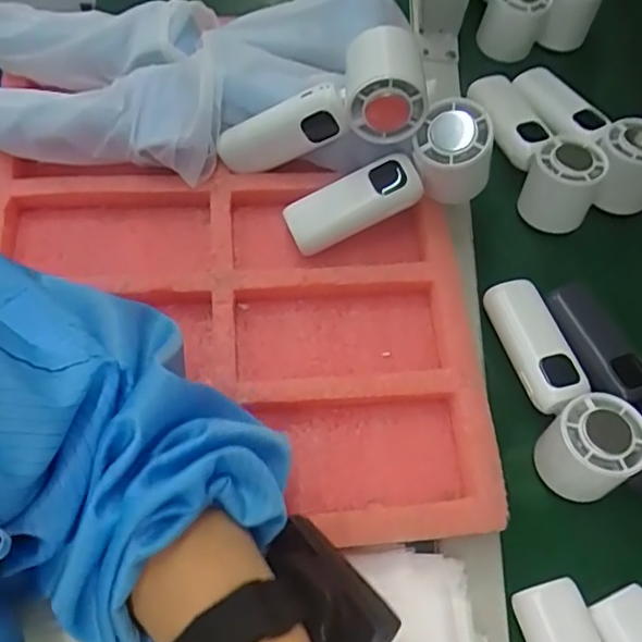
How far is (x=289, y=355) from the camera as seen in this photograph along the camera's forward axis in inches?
16.12

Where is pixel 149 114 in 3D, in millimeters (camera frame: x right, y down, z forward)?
(-122, -147, 436)

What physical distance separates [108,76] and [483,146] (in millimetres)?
273

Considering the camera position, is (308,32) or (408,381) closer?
(408,381)

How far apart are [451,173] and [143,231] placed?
0.229m

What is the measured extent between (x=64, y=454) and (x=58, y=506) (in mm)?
24

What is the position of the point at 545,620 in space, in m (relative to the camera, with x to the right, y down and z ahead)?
(0.132, 0.176, 0.358)

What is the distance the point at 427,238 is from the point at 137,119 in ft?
0.737

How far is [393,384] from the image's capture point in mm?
392

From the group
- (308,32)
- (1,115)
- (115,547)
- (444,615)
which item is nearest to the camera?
(115,547)

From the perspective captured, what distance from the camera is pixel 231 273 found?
0.415 m

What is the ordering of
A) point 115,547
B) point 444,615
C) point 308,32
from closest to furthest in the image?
1. point 115,547
2. point 444,615
3. point 308,32

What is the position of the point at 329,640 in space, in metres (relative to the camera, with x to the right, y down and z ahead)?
(0.004, 0.144, 0.275)

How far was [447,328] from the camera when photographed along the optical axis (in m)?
0.418

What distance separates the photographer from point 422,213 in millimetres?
443

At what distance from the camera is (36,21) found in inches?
17.47

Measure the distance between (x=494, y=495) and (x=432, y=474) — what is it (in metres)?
0.039

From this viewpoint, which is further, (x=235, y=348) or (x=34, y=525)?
(x=235, y=348)

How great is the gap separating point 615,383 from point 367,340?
16.7cm

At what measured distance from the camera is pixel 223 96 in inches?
17.43

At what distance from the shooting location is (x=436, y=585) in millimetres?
360

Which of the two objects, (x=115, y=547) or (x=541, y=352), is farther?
(x=541, y=352)

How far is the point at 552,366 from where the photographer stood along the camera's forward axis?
1.356ft
